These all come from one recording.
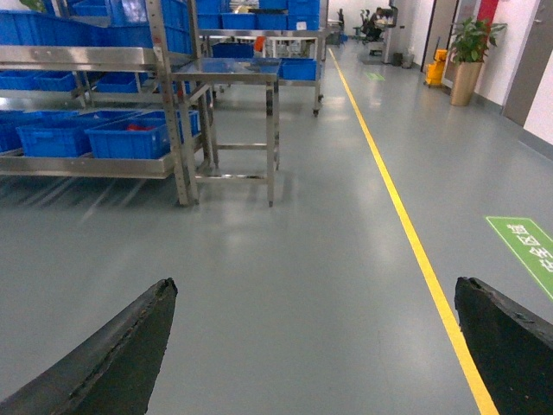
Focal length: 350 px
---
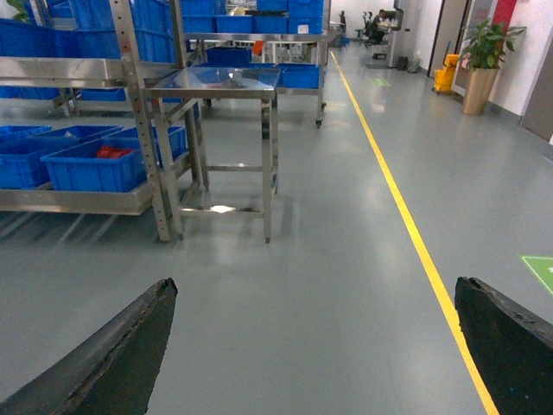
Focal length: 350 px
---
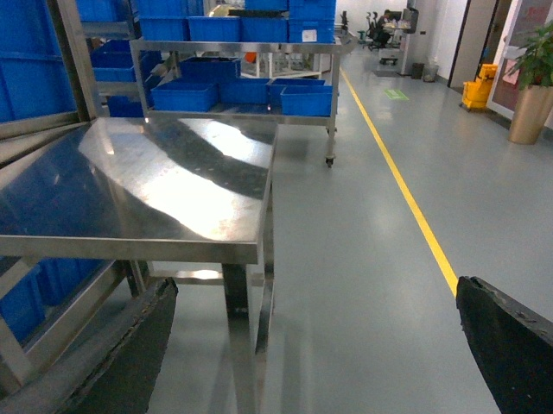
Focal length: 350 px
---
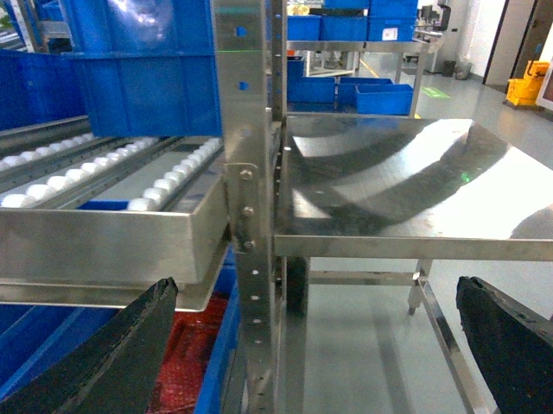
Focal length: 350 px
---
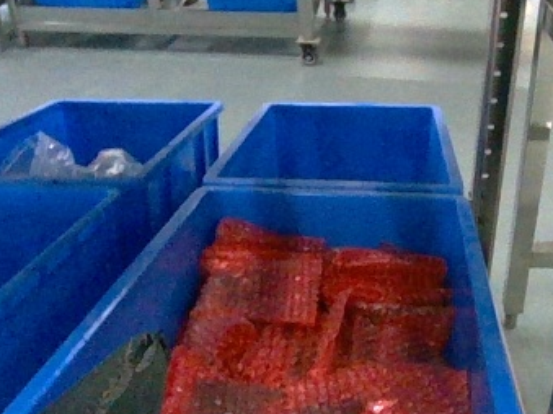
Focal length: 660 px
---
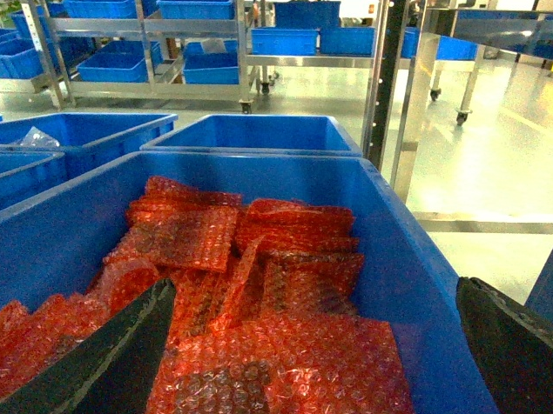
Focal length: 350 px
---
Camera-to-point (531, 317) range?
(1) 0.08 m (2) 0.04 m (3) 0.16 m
1
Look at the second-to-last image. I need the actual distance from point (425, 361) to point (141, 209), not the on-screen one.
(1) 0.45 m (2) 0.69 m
1
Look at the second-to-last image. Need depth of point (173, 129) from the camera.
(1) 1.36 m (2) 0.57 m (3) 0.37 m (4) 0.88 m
1
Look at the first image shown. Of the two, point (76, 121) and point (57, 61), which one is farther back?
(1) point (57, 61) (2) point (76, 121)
2
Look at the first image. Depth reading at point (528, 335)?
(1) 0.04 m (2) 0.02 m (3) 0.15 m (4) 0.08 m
4
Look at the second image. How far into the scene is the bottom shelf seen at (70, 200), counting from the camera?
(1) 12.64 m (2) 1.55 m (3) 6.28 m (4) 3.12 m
2
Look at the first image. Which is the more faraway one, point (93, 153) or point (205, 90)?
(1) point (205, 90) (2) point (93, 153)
1
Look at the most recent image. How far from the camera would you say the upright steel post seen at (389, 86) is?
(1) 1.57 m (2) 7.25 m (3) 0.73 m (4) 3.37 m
3
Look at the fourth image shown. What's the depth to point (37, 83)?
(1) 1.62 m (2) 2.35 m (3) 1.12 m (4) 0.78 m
4
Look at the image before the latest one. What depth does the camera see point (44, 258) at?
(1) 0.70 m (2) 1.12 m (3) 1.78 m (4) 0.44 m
1
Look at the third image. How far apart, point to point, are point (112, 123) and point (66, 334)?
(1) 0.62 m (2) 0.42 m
1
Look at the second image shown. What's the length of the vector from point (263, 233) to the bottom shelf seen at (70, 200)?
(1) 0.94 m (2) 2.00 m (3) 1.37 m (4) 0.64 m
1
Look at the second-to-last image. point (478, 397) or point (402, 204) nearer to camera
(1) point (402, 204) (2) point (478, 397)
2
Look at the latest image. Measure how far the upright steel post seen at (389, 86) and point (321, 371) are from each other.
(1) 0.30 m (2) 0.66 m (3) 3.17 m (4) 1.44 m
2
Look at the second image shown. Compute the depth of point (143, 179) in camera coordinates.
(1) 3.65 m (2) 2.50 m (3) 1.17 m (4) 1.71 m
4
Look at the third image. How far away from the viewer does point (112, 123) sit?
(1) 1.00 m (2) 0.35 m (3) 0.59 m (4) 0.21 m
1
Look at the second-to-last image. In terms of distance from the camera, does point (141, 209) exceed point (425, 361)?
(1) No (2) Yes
2
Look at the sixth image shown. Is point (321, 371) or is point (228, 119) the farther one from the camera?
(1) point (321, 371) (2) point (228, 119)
2
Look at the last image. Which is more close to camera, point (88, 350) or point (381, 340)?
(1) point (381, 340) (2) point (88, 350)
2
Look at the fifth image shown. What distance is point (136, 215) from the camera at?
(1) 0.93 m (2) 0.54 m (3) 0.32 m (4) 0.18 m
1
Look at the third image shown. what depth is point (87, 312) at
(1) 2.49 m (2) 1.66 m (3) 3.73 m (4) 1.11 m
4
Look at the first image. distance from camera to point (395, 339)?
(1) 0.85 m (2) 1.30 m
2
